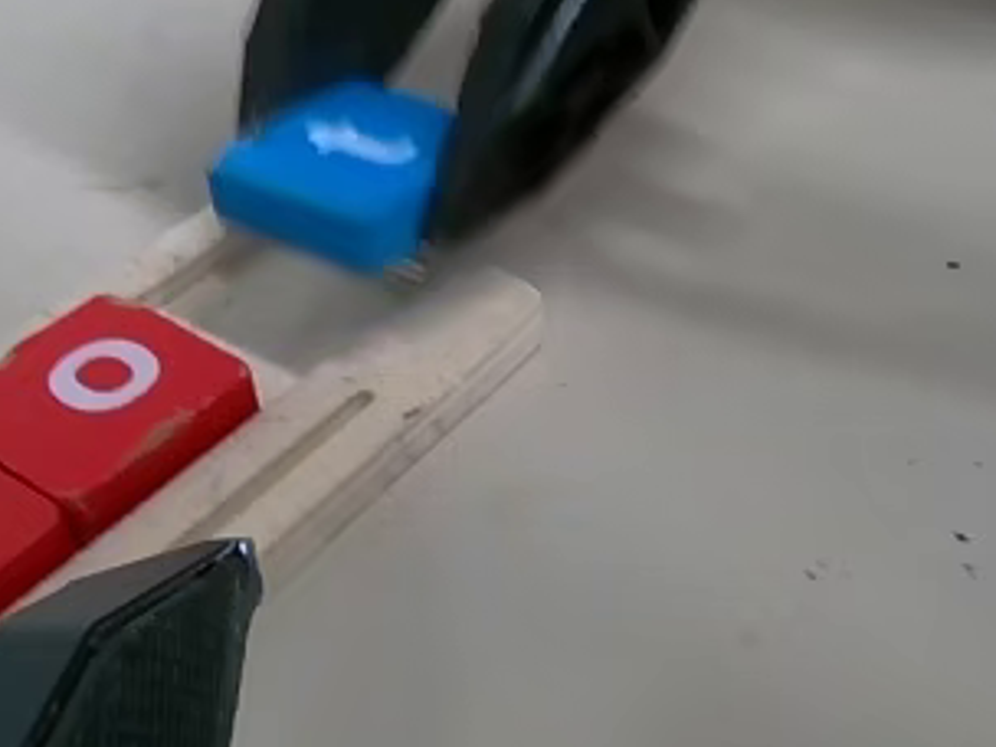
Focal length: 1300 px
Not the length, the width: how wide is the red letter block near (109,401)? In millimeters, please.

31 millimeters

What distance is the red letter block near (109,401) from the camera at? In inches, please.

7 inches

